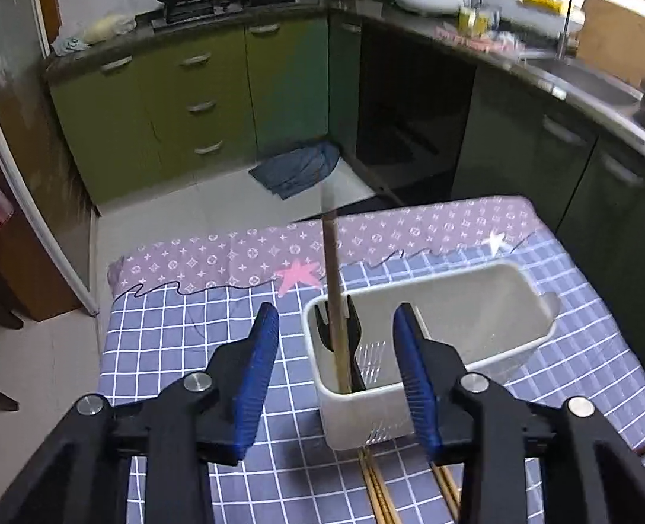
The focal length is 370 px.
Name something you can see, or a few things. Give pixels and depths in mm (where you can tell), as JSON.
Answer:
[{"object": "blue checked cloth", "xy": [195, 339], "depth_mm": 368}, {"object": "white utensil holder", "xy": [456, 329], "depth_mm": 248}, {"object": "black fork", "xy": [354, 339]}, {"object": "brown chopstick", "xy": [334, 298]}]

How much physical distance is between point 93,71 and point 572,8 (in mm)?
1904

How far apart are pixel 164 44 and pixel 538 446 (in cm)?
159.2

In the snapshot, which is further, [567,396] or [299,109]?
[299,109]

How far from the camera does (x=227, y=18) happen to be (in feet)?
3.996

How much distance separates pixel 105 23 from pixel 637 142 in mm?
1939

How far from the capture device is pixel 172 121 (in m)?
1.443

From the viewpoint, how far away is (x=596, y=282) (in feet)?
2.425

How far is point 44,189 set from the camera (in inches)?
38.92

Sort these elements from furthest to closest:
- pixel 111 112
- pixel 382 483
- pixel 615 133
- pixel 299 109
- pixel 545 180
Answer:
1. pixel 299 109
2. pixel 111 112
3. pixel 545 180
4. pixel 615 133
5. pixel 382 483

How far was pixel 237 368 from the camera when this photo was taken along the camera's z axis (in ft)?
0.302

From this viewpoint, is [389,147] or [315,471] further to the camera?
[389,147]

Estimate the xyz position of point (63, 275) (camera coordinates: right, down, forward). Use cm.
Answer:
(-89.6, 7.0, 103.2)

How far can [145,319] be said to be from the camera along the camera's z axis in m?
0.382

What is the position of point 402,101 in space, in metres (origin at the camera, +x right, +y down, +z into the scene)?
(0.292, -0.581, 1.212)

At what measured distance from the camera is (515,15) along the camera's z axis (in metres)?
1.088

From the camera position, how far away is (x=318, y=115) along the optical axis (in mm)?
1784

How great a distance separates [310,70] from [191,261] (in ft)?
4.752
